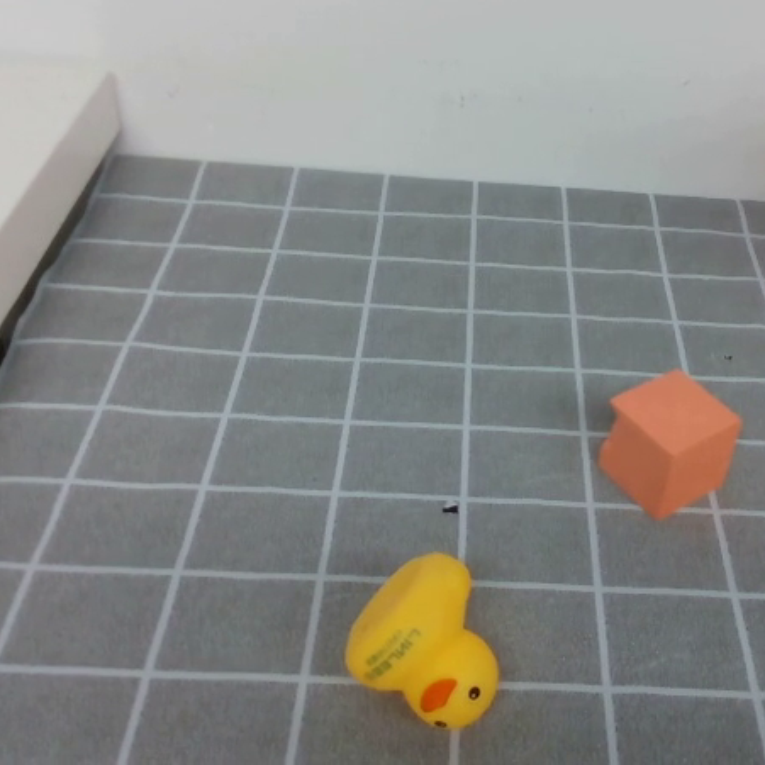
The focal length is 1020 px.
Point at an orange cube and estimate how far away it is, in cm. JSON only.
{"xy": [669, 443], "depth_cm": 37.6}
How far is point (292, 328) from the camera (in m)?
0.470
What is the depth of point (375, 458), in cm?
41.0
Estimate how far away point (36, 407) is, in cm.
41.9
